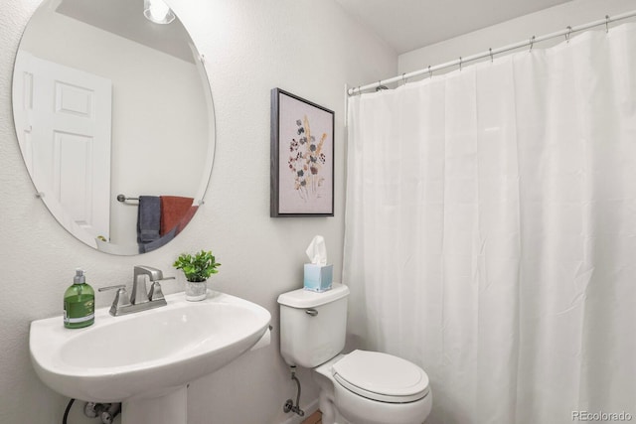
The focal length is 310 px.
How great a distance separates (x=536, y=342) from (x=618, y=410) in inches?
13.7

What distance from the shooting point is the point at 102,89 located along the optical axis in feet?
3.34

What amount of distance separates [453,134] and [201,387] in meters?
1.66

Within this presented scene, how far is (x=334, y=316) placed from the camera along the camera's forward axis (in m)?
1.61

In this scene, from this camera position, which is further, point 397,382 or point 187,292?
point 397,382

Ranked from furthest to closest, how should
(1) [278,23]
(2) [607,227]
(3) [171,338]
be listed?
(1) [278,23] → (2) [607,227] → (3) [171,338]

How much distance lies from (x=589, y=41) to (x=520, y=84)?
27 cm

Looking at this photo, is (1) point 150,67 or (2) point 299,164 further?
(2) point 299,164

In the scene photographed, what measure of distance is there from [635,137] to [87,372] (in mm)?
1924

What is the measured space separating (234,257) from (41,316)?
2.14 feet

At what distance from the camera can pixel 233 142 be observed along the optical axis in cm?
138

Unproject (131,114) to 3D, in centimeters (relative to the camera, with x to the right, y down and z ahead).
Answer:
(-64, -34, 108)

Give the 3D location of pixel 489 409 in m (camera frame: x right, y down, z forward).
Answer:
(0.83, 0.95, 1.51)

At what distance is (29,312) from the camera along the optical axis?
2.85 ft

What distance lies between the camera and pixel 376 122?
1.92m

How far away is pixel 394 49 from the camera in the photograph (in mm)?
2496

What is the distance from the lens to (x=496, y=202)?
1.52 m

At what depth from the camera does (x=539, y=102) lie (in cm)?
144

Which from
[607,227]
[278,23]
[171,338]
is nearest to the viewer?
[171,338]

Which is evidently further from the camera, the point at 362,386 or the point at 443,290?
the point at 443,290

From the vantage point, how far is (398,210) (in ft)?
5.98

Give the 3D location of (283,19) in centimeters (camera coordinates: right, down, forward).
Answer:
(-18, -99, 160)

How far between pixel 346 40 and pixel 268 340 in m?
1.84
